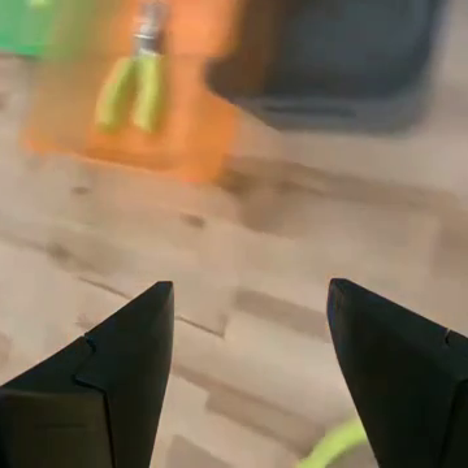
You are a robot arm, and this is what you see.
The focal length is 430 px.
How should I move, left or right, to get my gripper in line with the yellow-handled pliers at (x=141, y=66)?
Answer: Left.
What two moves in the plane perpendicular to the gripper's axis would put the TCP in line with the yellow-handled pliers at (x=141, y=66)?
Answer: Left 8.4 centimeters, up 6.1 centimeters.
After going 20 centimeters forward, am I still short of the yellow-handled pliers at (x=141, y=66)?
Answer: Yes
